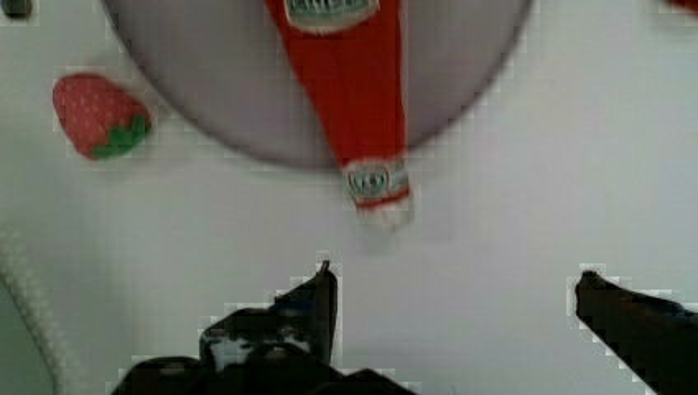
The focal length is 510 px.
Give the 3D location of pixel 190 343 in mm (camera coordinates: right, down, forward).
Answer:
(-95, 86, 290)

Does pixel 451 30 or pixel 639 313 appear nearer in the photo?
pixel 639 313

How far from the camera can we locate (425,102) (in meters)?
0.297

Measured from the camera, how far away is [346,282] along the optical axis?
0.297 m

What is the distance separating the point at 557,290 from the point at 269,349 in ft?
0.761

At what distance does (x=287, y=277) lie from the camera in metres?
0.298

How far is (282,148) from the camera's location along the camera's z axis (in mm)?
299

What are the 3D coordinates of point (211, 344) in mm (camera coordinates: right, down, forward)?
(-30, 32, 107)

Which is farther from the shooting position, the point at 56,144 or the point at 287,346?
the point at 56,144

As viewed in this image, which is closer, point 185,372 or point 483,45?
point 185,372

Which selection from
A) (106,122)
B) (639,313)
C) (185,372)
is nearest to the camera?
(185,372)

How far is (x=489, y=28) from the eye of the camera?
29.4 centimetres

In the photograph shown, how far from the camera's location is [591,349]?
0.939 ft

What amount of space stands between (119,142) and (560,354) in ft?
0.908

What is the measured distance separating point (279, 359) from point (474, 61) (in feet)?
0.790

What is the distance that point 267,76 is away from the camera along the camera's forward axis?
0.975 ft

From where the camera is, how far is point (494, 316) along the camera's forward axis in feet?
0.951

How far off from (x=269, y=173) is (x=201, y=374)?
214mm

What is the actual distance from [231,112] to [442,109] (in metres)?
0.123

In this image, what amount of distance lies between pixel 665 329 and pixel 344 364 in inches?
7.68

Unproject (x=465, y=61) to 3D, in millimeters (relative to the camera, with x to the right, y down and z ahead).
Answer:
(63, -76, 296)

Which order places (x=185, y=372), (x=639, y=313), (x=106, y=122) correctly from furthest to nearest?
1. (x=106, y=122)
2. (x=639, y=313)
3. (x=185, y=372)

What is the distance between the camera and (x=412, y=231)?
29.6 cm
